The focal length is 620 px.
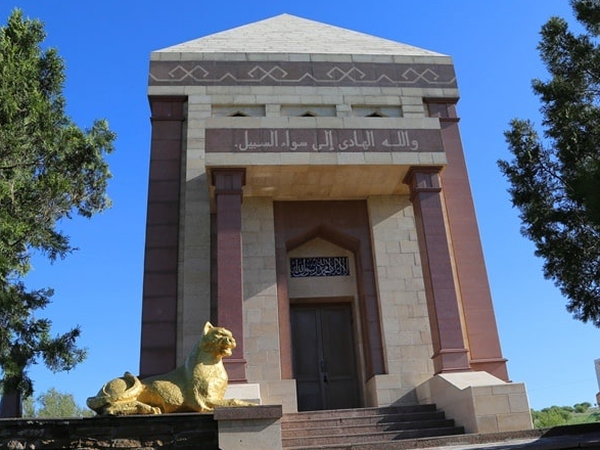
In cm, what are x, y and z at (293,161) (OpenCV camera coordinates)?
(-11, -120, 1178)

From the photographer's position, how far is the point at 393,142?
1207 centimetres

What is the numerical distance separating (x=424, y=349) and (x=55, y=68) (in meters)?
8.14

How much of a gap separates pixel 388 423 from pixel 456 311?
2405 mm

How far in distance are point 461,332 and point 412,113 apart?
561cm

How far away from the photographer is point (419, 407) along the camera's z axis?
406 inches

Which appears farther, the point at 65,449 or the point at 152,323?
the point at 152,323

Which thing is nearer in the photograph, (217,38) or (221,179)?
(221,179)

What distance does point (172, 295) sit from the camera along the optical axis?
12.1 metres

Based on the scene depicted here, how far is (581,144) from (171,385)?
5.65 metres

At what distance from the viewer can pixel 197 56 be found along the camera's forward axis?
46.8 ft

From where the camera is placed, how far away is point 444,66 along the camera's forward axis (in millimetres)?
14726

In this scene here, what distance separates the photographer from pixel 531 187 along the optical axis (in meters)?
7.11

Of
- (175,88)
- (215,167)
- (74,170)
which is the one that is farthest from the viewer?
(175,88)

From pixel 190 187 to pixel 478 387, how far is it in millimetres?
7046

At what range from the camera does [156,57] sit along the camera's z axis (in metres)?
14.2

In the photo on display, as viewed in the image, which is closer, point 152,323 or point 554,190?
point 554,190

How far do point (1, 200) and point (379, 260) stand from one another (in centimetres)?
769

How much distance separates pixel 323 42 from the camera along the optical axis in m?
15.7

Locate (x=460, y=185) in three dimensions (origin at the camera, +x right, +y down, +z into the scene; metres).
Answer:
(3.56, -0.87, 13.67)

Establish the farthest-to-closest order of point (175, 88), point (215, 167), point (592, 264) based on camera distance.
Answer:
point (175, 88) > point (215, 167) > point (592, 264)

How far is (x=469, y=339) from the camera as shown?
39.8ft

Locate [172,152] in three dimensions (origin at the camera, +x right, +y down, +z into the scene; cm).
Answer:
(-274, -155, 1354)
